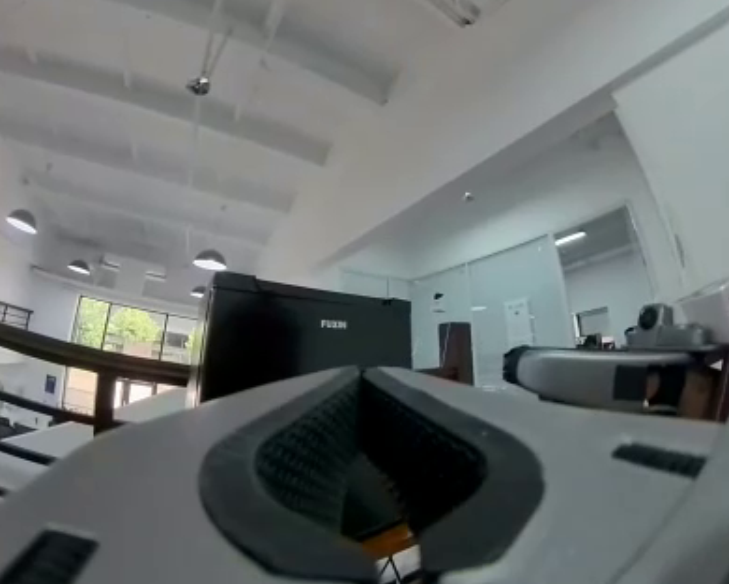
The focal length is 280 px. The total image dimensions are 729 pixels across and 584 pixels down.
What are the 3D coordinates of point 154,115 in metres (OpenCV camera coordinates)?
(-2.718, -2.121, 2.620)

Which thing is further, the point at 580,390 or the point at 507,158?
the point at 507,158

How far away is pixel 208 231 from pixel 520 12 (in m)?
6.050

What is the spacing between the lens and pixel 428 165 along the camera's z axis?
1955 millimetres

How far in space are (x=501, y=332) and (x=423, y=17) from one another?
11.875ft

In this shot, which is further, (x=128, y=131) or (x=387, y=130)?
(x=128, y=131)

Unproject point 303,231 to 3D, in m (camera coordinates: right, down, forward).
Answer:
(-0.918, -0.898, 4.108)

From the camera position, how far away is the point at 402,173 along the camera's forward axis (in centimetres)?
223.0

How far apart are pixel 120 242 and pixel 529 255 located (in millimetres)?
8088

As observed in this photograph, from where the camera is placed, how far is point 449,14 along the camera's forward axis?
1.476 m

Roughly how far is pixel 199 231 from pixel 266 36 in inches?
175.81

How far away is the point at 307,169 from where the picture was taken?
155.59 inches

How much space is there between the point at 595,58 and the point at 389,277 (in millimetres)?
4258

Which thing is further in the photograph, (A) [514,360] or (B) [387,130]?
(B) [387,130]

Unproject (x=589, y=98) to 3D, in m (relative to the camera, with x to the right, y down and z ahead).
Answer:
(1.137, -0.897, 0.961)

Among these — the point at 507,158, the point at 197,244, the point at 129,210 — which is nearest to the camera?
the point at 507,158

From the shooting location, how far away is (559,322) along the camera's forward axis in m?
2.883

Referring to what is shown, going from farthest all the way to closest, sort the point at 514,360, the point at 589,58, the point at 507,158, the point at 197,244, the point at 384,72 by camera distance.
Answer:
1. the point at 197,244
2. the point at 384,72
3. the point at 507,158
4. the point at 589,58
5. the point at 514,360

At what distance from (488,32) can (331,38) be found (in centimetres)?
142.1

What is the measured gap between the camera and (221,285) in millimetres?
415

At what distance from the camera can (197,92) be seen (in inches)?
64.76

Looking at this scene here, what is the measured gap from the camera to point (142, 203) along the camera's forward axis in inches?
170.83

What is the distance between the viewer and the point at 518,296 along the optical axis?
335.2 cm
